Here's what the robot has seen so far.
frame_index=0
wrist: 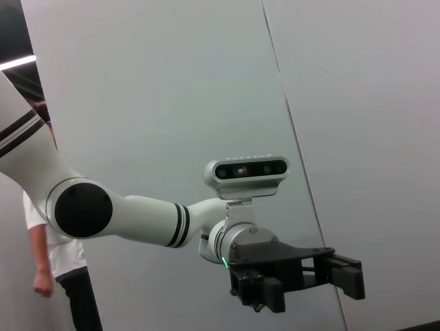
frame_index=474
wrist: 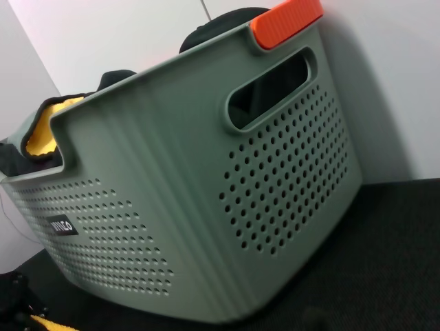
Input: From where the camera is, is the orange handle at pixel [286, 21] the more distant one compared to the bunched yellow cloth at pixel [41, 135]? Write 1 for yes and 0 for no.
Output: 0
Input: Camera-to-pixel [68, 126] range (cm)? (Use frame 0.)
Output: 69.5 centimeters
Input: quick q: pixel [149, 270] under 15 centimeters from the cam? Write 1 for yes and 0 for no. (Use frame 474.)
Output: 0
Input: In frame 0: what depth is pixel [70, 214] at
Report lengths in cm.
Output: 41.7 centimeters
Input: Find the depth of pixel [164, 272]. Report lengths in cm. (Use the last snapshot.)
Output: 32.2 centimeters
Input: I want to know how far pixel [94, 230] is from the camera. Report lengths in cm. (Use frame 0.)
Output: 43.2 centimeters
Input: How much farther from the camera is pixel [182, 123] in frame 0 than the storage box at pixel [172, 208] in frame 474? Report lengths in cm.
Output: 41.7 centimeters
